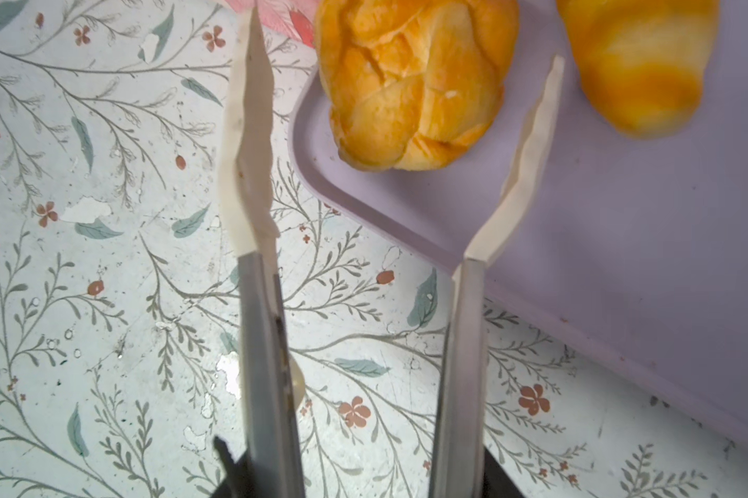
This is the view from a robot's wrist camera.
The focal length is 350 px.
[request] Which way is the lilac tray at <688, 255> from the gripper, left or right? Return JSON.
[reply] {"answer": "right"}
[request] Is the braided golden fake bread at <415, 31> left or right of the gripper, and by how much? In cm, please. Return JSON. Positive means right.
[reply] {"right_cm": 2.0}
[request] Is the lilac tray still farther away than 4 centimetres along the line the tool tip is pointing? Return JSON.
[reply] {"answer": true}
